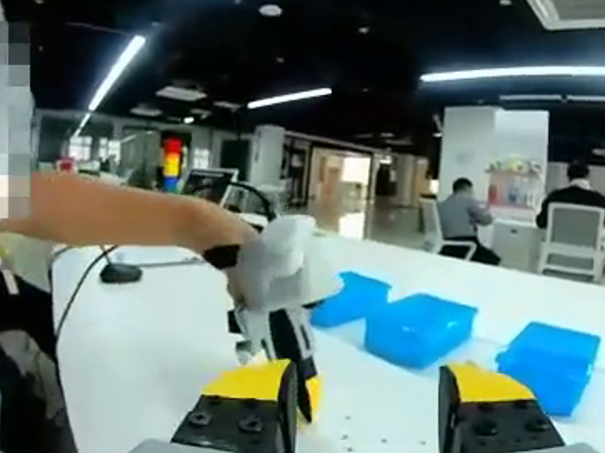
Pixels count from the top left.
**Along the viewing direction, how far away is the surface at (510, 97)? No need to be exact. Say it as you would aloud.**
Four hundred twelve centimetres.

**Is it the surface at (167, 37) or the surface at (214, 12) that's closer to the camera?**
The surface at (214, 12).

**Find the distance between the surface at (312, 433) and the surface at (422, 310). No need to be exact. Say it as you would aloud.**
Thirty-five centimetres.

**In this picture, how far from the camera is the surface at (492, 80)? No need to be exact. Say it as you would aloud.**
Three hundred seventy-eight centimetres.

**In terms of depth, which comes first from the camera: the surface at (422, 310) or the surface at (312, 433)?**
The surface at (312, 433).

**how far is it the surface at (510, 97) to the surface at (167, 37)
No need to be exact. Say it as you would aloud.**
Four hundred seventy-seven centimetres.

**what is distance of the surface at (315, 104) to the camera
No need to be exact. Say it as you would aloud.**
Four hundred eighty-five centimetres.

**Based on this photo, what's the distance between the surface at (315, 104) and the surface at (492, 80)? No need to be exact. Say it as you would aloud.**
Two hundred forty-nine centimetres.

